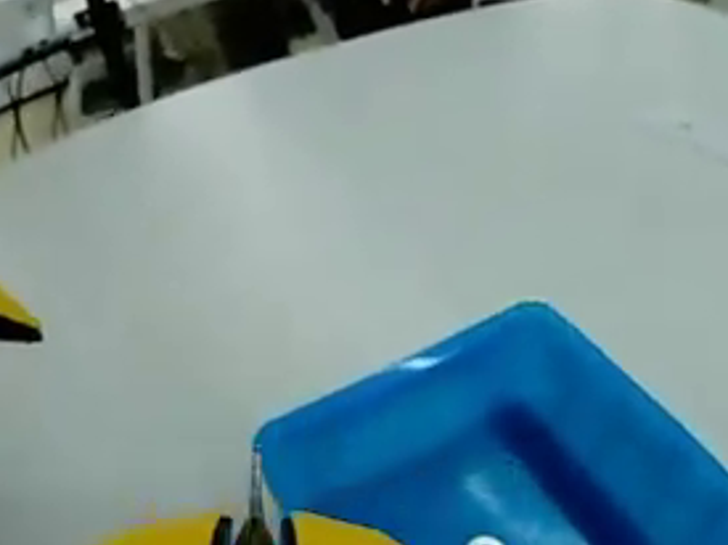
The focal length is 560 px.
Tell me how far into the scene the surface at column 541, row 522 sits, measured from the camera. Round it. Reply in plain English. The depth of the surface at column 541, row 522 is 19 cm.
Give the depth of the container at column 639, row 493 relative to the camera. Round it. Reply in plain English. The camera is separated from the container at column 639, row 493 by 17 cm.
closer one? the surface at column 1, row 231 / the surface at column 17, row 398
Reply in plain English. Between the surface at column 1, row 231 and the surface at column 17, row 398, the one closer to the camera is the surface at column 17, row 398.
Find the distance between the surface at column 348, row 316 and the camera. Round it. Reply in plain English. The range from the camera to the surface at column 348, row 316 is 30 cm.
